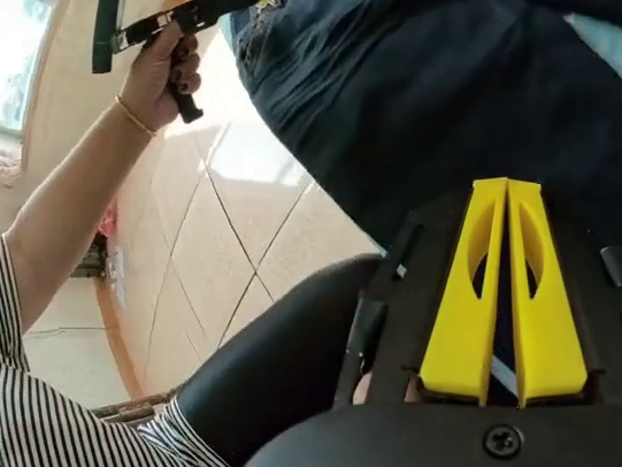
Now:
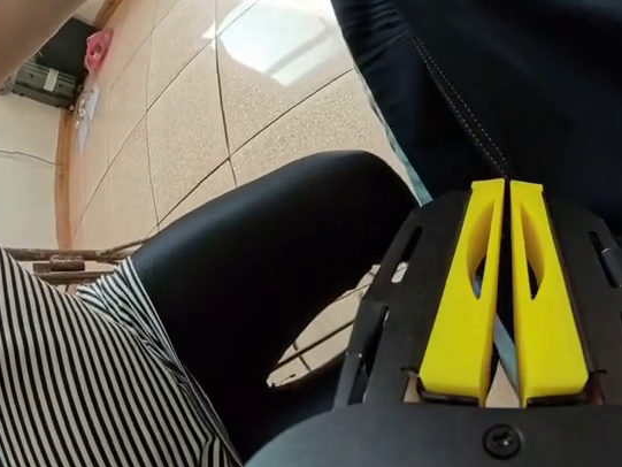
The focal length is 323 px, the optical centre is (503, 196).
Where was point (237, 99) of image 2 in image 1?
[244, 216]
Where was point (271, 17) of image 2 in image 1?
[248, 131]
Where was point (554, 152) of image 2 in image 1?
[486, 166]
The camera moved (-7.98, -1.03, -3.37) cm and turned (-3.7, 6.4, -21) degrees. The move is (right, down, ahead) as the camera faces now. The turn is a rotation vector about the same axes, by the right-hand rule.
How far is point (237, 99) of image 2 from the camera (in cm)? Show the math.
Same point in image 1: (244, 216)
Lens distortion: too large to triangulate
Depth ≈ 96.7 cm
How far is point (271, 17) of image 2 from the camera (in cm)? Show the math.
Same point in image 1: (248, 131)
Lens distortion: too large to triangulate
Depth ≈ 99.2 cm
